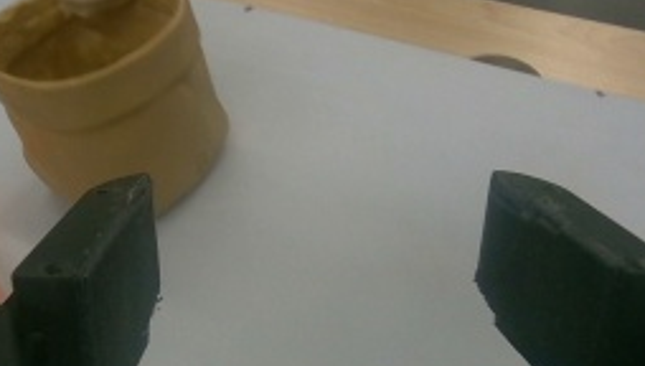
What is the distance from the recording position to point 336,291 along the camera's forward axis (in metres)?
0.21

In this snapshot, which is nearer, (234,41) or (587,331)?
(587,331)

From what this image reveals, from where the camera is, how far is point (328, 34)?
32.6 centimetres

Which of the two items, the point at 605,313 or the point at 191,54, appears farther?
the point at 191,54

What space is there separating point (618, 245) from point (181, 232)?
0.591ft

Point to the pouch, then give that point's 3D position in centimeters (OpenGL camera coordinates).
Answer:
[105,102], at (-7.4, 2.7, -18.3)

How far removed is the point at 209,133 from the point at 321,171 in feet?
0.17

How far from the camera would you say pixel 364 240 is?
0.747ft

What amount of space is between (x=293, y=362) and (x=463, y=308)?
67mm

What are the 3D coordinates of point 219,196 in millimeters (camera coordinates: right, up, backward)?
(-46, -6, -241)

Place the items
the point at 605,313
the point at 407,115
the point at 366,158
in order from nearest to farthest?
the point at 605,313, the point at 366,158, the point at 407,115

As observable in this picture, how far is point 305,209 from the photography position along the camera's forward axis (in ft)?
0.78

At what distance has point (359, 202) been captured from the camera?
241 mm

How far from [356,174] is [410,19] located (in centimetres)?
16.6

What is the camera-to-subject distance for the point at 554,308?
84 mm

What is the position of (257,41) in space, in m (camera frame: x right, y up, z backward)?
(-0.038, 0.081, -0.320)

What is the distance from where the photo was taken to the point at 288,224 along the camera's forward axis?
0.23 metres

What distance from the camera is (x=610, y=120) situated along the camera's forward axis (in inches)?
11.05
